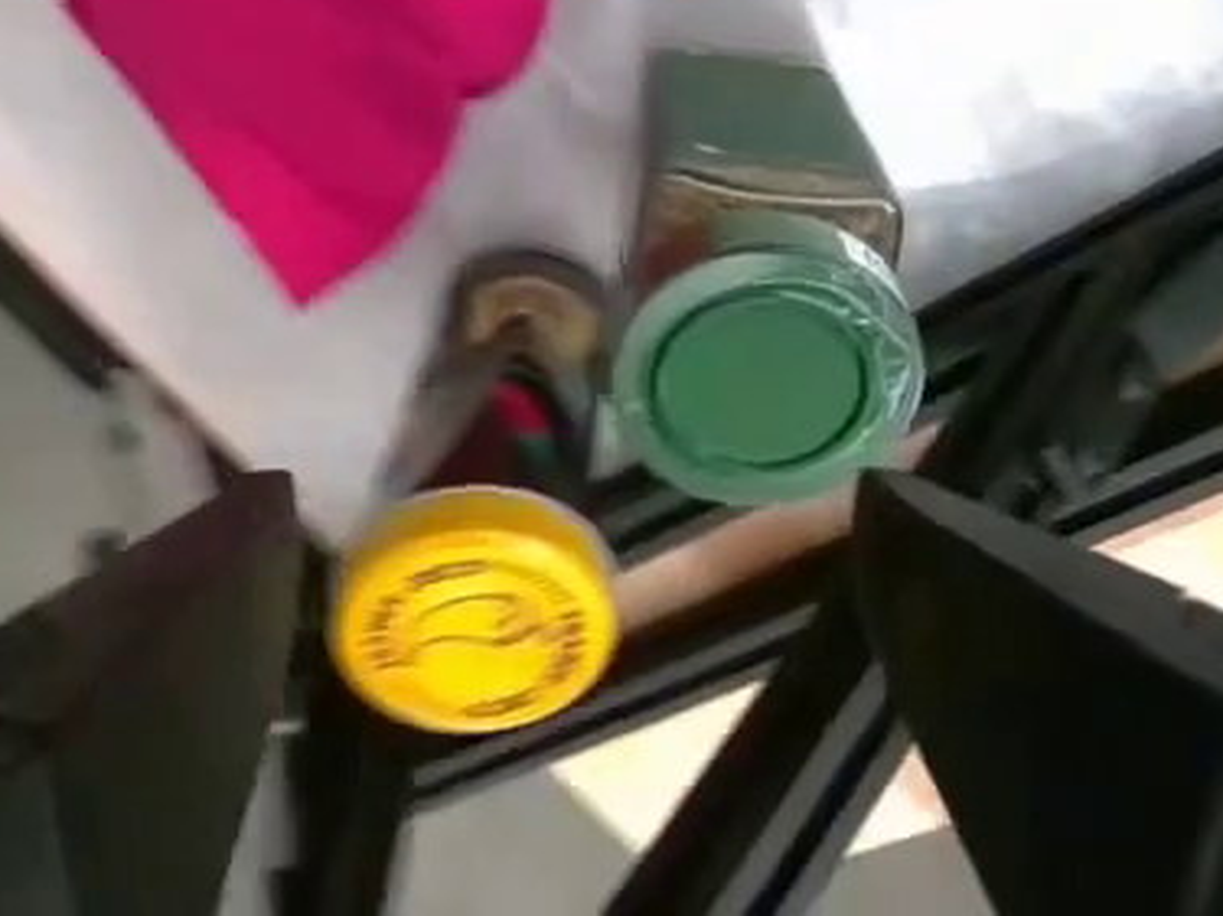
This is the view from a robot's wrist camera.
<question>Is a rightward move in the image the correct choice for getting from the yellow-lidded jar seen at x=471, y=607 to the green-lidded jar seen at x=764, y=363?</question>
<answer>yes</answer>
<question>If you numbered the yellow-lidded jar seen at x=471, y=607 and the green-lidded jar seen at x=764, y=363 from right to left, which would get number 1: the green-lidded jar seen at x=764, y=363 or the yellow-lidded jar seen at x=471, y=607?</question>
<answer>the green-lidded jar</answer>
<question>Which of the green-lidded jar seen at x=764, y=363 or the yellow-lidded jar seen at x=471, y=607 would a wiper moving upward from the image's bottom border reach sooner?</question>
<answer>the yellow-lidded jar</answer>
